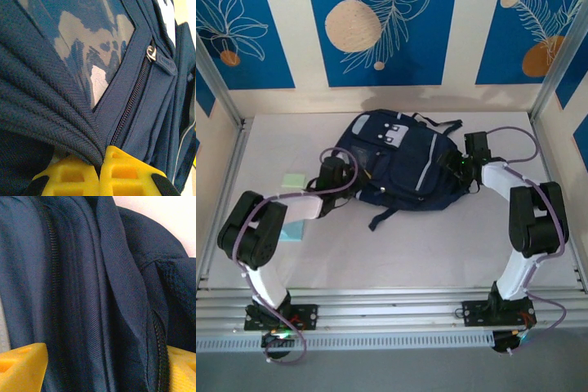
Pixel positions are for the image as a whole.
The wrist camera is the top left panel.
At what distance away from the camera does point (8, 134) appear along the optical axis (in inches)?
2.66

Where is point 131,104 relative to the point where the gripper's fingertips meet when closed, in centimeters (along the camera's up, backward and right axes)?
(2.9, -4.2, 2.7)

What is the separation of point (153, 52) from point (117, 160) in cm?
12.4

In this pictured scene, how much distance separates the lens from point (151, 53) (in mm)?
161

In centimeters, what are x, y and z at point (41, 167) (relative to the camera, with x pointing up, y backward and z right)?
(-3.5, -8.1, -2.9)

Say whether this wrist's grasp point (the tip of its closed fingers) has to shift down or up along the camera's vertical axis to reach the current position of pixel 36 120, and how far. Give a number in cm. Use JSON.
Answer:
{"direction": "up", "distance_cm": 2.7}

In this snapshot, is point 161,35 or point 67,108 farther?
point 161,35

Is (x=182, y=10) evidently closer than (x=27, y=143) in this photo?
No

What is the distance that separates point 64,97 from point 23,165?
0.041 metres

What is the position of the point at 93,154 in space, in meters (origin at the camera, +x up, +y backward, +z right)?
(-0.024, -0.067, -0.002)

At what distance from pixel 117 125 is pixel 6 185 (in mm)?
77

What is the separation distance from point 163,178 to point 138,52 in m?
0.113

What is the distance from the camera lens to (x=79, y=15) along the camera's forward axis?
0.337 feet

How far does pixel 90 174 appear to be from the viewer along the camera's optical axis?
0.064m

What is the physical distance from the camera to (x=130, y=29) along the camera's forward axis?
5.76 inches

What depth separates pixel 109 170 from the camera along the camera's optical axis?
0.067 meters

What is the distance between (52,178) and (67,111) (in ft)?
0.088

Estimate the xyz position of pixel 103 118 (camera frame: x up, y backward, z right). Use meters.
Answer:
(-0.014, -0.111, 0.004)

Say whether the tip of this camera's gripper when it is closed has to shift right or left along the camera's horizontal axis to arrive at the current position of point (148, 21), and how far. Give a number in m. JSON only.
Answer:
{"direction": "right", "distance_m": 0.051}

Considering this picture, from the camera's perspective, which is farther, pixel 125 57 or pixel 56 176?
pixel 125 57

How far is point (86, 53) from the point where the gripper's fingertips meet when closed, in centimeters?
6.6

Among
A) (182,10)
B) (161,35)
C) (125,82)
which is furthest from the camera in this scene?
(182,10)

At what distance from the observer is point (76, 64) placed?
98 mm

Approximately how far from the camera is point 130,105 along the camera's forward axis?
0.440 feet

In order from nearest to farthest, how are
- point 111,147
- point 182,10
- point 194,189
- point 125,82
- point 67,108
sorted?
point 67,108
point 111,147
point 125,82
point 182,10
point 194,189

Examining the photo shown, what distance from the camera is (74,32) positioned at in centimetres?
9.9

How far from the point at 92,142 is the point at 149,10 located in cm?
16.0
